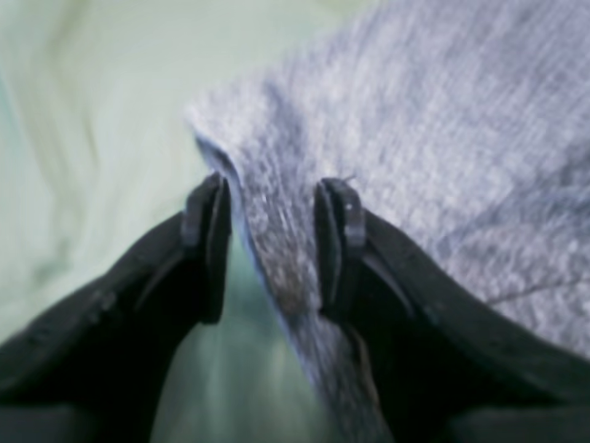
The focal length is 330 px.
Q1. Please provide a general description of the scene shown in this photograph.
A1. Two gripper fingers extend from the lower part of the view towards a piece of mottled grey fabric, with an edge of the fabric lying between them. Behind the fabric is a pale green, softly blurred surface. Much of the image is out of focus.

Q2. From the camera's viewpoint, is the spot at pixel [174, 105] closer in than the point located at [461, 153]? Write 1 for yes and 0 for no.
A2. 0

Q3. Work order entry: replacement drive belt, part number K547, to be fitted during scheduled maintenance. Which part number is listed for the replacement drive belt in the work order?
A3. The part number listed for the replacement drive belt is K547.

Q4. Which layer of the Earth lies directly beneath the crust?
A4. The mantle lies directly beneath the Earth's crust.

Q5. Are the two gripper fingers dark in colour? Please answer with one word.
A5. Yes

Q6. Can you tell how far the spot at pixel [135, 35] is from the camera? (in m) Number only.
A6. 0.158

Q7. Range to the spot at pixel [156, 174]? (in m) Number only.
A7. 0.143

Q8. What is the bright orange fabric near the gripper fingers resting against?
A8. The fabric near the gripper fingers is grey rather than bright orange, and a pale green surface lies behind it.

